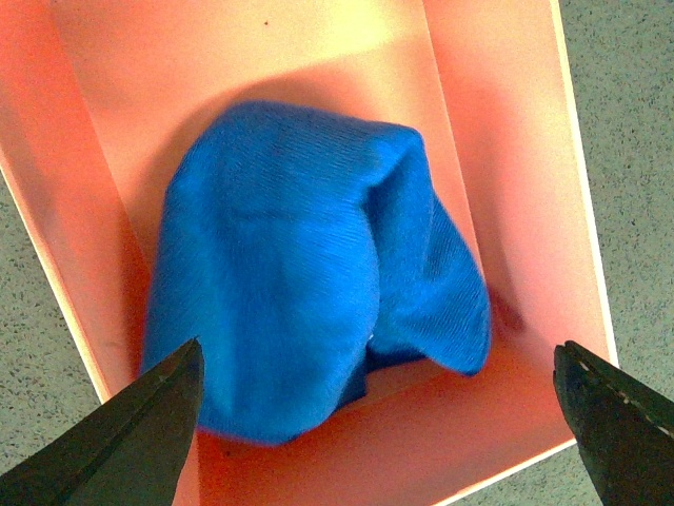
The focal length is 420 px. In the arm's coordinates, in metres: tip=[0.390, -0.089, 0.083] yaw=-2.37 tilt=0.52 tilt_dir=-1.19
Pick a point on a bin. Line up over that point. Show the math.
Bin: at (506, 211)
Going straight down, the gripper lands at: (308, 294)
Error right in the picture ≈ 0.123 m
Error up in the picture ≈ 0.043 m
Picture right, in the arm's axes = (cos(yaw), sin(yaw)) = (cos(-2.37), sin(-2.37)) = (-0.717, -0.697)
Picture up, in the arm's axes = (-sin(yaw), cos(yaw)) = (0.697, -0.717)
Move = error right * picture right + error up * picture up = 0.123 * (-0.717, -0.697) + 0.043 * (0.697, -0.717) = (-0.058, -0.117) m
New position = tip + move = (0.390, -0.089) + (-0.058, -0.117) = (0.332, -0.206) m
Distance to move = sqrt((-0.058)^2 + (-0.117)^2) = 0.131 m
Lined up to begin with (within 0.02 m)? 0.131 >= 0.02, so no
